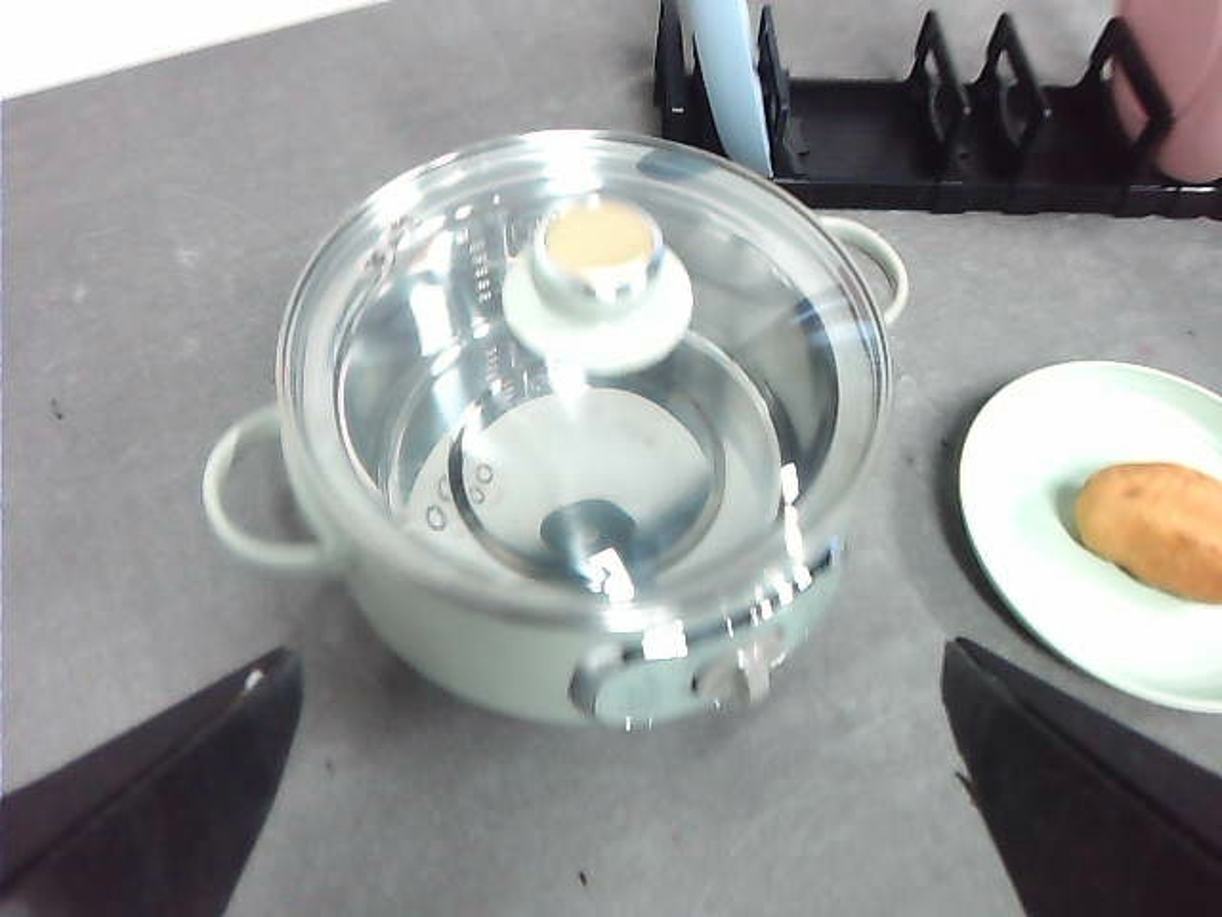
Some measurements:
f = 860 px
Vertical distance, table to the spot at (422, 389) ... 7.4 centimeters
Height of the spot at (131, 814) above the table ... 33.1 centimeters
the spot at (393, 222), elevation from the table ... 14.5 centimeters
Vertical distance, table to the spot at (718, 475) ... 2.9 centimeters
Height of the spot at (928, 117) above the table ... 2.3 centimeters
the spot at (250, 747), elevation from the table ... 31.6 centimeters
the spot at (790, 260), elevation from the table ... 12.7 centimeters
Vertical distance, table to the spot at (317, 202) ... 0.0 centimeters
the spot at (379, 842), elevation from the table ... 0.0 centimeters
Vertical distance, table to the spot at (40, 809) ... 33.5 centimeters
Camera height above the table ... 41.4 centimeters
